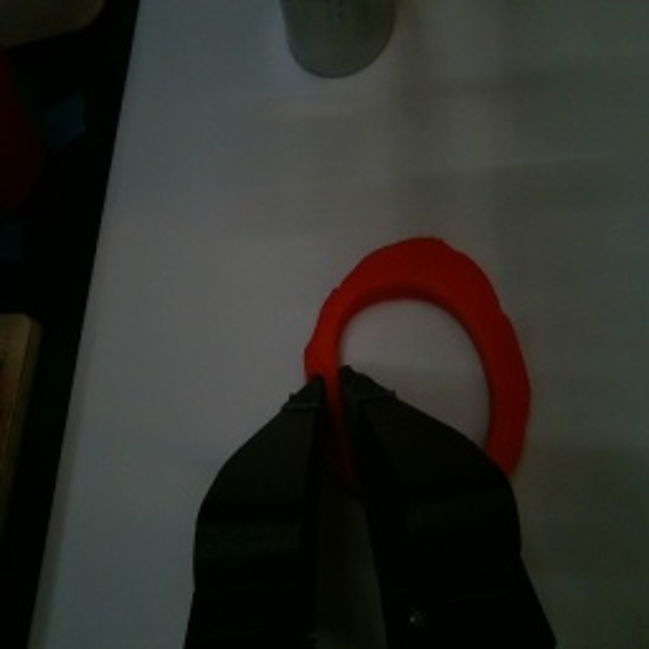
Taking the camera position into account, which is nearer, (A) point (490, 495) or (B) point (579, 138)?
(A) point (490, 495)

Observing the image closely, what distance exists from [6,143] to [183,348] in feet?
0.372

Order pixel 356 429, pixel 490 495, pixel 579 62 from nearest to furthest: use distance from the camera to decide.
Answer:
pixel 490 495 < pixel 356 429 < pixel 579 62

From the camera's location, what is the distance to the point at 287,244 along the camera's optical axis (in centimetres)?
16.7

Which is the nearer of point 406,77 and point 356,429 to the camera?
point 356,429

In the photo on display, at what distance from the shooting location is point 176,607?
0.140 metres

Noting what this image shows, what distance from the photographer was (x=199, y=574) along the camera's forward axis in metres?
0.070

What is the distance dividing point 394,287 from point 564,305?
61mm

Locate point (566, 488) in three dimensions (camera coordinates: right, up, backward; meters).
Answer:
(0.079, -0.040, -0.128)

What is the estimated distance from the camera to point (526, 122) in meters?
0.163

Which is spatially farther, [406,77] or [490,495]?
[406,77]

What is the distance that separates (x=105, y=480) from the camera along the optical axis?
15.6 cm

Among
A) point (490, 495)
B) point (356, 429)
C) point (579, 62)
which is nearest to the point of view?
point (490, 495)

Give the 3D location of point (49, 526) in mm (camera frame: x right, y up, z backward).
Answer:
(-109, -59, -155)

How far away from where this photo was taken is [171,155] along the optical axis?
0.619 feet

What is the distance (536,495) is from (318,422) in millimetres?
76

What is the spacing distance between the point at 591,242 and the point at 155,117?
198 millimetres

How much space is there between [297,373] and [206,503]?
8.0cm

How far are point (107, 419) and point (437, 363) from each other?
0.435 feet

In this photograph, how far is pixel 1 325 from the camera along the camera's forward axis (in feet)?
0.566

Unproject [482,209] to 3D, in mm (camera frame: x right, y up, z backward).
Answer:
(63, 35, -157)

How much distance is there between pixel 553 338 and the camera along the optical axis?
140 mm

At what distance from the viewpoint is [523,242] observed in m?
0.150
